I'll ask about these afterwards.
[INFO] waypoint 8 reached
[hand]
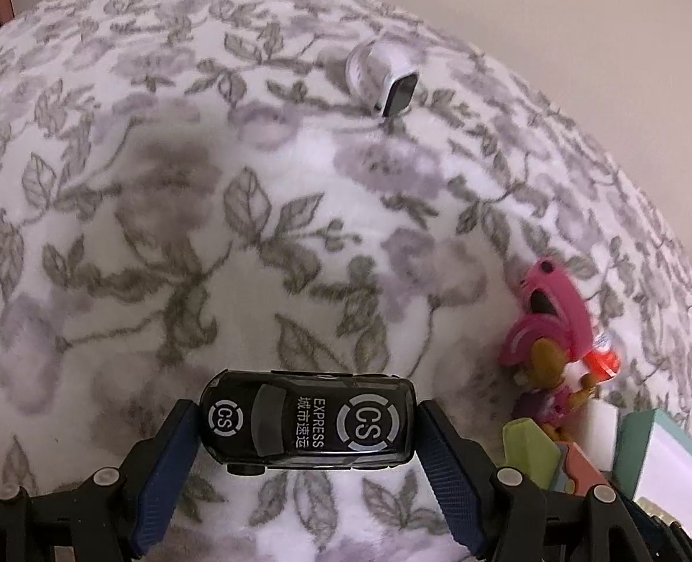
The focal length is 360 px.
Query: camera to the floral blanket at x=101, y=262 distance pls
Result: Estimated at 15.4 cm.
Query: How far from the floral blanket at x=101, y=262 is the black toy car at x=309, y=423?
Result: My estimate is 13.8 cm.
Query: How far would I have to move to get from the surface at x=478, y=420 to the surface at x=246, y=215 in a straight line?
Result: 16.6 cm or so.
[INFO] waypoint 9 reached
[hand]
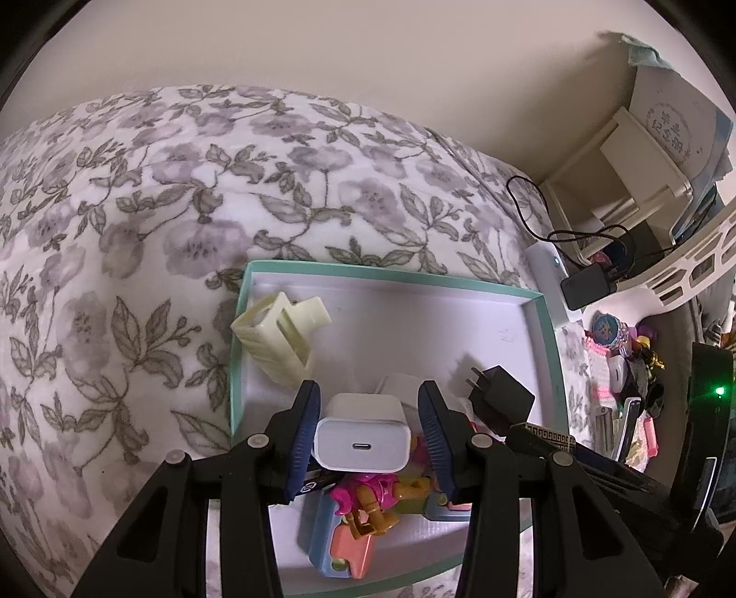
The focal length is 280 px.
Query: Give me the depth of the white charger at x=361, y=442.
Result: 10.6 cm, roughly.
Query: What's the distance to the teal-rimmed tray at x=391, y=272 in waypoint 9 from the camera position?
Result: Roughly 21.0 cm.
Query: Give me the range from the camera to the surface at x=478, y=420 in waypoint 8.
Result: About 17.4 cm from the camera.
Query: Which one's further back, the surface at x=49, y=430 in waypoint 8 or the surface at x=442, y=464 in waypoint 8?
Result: That would be the surface at x=49, y=430 in waypoint 8.
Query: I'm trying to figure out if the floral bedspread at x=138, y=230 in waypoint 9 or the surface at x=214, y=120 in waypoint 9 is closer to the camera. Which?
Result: The floral bedspread at x=138, y=230 in waypoint 9 sits closer.
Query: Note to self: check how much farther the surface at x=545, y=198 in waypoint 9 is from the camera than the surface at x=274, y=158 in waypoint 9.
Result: 23.2 cm.
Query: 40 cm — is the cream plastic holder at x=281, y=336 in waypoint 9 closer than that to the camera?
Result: Yes.
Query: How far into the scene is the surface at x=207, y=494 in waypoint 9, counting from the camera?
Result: I'd estimate 6.1 cm.
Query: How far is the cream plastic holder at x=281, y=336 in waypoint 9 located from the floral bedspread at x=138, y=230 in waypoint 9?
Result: Around 17.3 cm, point to point.
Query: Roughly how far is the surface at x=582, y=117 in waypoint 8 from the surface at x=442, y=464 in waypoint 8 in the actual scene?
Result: About 45.8 cm apart.
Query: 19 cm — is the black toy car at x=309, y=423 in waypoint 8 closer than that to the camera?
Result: Yes.
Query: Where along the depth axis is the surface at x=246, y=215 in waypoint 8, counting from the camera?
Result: The depth is 18.4 cm.
